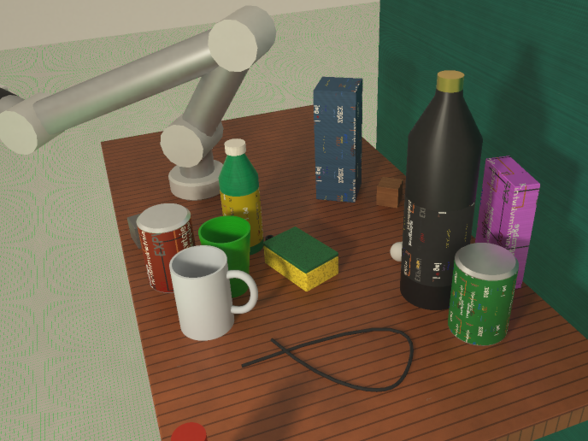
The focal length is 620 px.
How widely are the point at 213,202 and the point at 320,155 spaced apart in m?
0.210

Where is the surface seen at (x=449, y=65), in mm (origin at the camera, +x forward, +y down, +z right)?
(1190, -302, 302)

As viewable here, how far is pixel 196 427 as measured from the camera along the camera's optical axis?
541mm

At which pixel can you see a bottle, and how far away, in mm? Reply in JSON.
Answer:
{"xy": [242, 191], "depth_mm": 892}

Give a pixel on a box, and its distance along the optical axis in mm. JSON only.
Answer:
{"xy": [508, 208], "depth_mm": 790}

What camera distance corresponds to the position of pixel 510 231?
2.623 feet

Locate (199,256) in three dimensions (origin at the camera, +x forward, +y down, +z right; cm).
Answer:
(81.1, 4.7, -12.4)

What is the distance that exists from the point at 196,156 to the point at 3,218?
1767 millimetres

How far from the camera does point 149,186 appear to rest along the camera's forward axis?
1.154 meters

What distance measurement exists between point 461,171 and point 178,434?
1.383 feet

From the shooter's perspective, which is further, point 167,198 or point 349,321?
point 167,198

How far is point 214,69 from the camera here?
974mm

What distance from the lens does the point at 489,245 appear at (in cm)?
75.7

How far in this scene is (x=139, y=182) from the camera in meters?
1.170

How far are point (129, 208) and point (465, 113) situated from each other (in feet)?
2.062

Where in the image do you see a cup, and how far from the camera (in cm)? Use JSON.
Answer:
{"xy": [232, 250], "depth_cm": 81.6}

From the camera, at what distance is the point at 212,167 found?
111.1 centimetres

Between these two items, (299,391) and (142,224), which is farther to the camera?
(142,224)

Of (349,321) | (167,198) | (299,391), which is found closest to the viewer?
(299,391)

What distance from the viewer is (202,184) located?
108.5 centimetres
